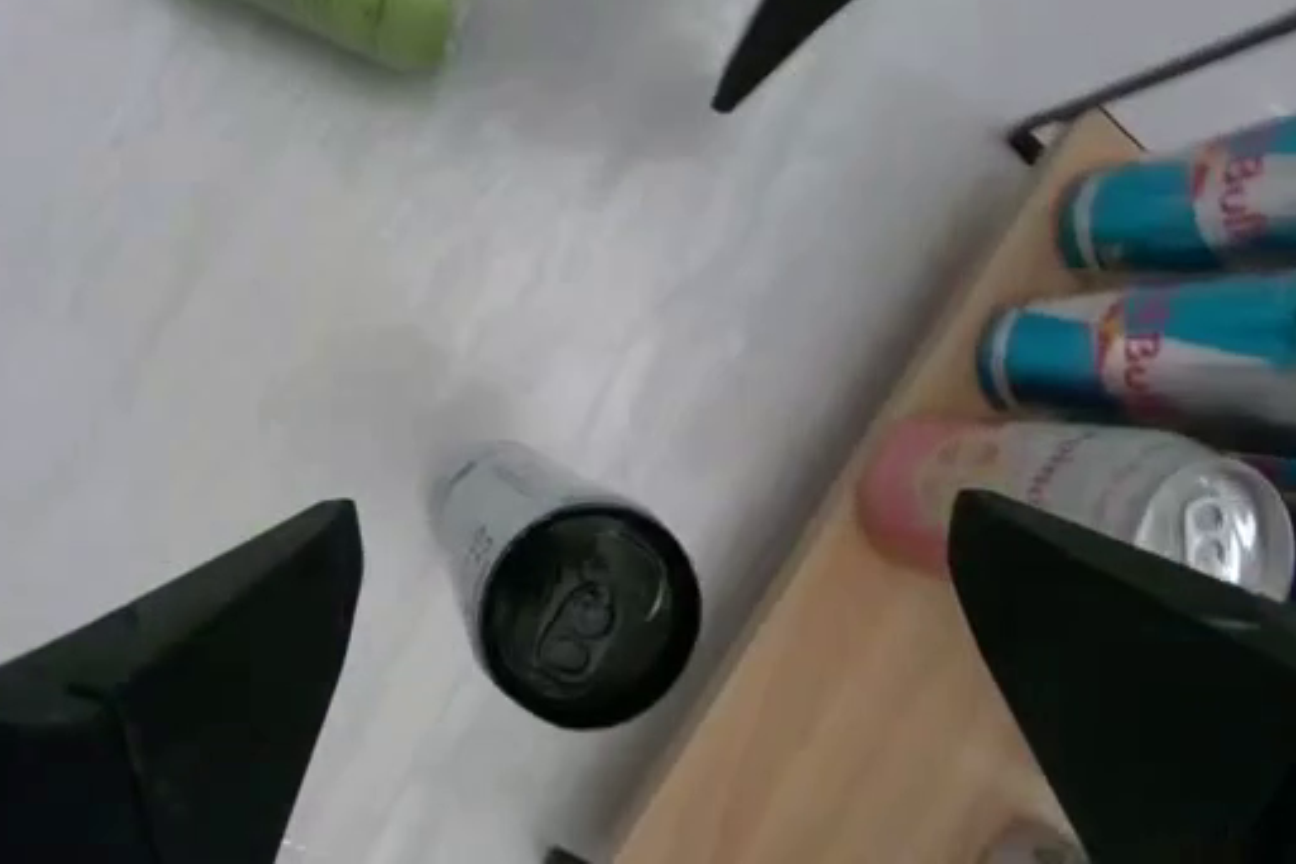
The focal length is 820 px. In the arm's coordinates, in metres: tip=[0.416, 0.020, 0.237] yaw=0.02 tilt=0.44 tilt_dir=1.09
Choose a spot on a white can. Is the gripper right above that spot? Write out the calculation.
White can: pixel (577, 582)
Where the gripper would land: (464, 467)
Gap right in the picture ≈ 0.011 m
Gap up in the picture ≈ -0.020 m
Picture right, in the arm's axes = (cos(yaw), sin(yaw)) = (cos(0.02), sin(0.02)) = (1.000, 0.020)
Picture up, in the arm's axes = (-sin(yaw), cos(yaw)) = (-0.020, 1.000)
Move = gap right × picture right + gap up × picture up = 0.011 × (1.000, 0.020) + (-0.020) × (-0.020, 1.000) = (0.011, -0.020) m
Target = tip + move = (0.416, 0.020) + (0.011, -0.020) = (0.427, 0.000) m
Distance to move = √(0.011² + (-0.020)²) = 0.023 m
Lined up (within 0.02 m)? 0.023 ≥ 0.02, so no
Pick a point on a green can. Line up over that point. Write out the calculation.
Green can: pixel (380, 3)
Where the gripper would land: (464, 467)
Gap right in the picture ≈ -0.037 m
Gap up in the picture ≈ 0.158 m
Picture right, in the arm's axes = (cos(yaw), sin(yaw)) = (cos(0.02), sin(0.02)) = (1.000, 0.020)
Picture up, in the arm's axes = (-sin(yaw), cos(yaw)) = (-0.020, 1.000)
Move = gap right × picture right + gap up × picture up = -0.037 × (1.000, 0.020) + 0.158 × (-0.020, 1.000) = (-0.040, 0.157) m
Target = tip + move = (0.416, 0.020) + (-0.040, 0.157) = (0.376, 0.177) m
Distance to move = √((-0.040)² + 0.157²) = 0.162 m
Already lined up (within 0.02 m)? 0.162 ≥ 0.02, so no
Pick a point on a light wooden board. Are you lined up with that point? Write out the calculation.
Light wooden board: pixel (852, 759)
Where the gripper would land: (464, 467)
Gap right in the picture ≈ 0.160 m
Gap up in the picture ≈ -0.122 m
Picture right, in the arm's axes = (cos(yaw), sin(yaw)) = (cos(0.02), sin(0.02)) = (1.000, 0.020)
Picture up, in the arm's axes = (-sin(yaw), cos(yaw)) = (-0.020, 1.000)
Move = gap right × picture right + gap up × picture up = 0.160 × (1.000, 0.020) + (-0.122) × (-0.020, 1.000) = (0.162, -0.119) m
Target = tip + move = (0.416, 0.020) + (0.162, -0.119) = (0.578, -0.099) m
Distance to move = √(0.162² + (-0.119)²) = 0.201 m
Lined up (within 0.02 m)? 0.201 ≥ 0.02, so no
